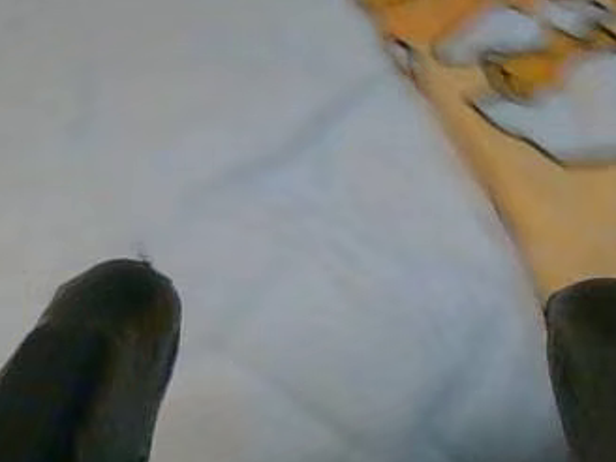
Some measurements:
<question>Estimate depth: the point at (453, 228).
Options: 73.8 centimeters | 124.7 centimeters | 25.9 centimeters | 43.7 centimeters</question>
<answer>43.7 centimeters</answer>
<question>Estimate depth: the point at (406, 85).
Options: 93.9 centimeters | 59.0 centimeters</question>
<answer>59.0 centimeters</answer>
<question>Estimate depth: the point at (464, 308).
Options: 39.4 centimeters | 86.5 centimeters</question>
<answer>39.4 centimeters</answer>
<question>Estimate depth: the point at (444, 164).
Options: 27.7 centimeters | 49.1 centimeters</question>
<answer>49.1 centimeters</answer>
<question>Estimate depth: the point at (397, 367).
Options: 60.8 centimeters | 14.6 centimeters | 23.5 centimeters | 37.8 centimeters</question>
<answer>37.8 centimeters</answer>
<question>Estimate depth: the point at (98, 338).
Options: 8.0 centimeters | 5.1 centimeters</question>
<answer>8.0 centimeters</answer>
